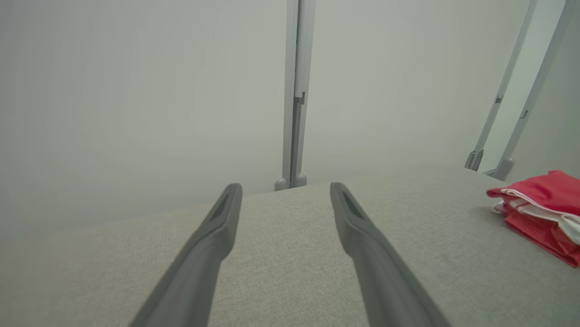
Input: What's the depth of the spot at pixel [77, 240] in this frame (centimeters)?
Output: 27.4
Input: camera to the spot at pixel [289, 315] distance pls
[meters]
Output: 0.189
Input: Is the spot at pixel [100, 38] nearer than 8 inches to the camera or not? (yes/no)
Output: No.
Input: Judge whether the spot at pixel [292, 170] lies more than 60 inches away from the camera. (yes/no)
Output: No.
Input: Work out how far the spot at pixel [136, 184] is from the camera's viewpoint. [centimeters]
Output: 53.8
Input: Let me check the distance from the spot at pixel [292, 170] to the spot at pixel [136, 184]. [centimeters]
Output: 43.5
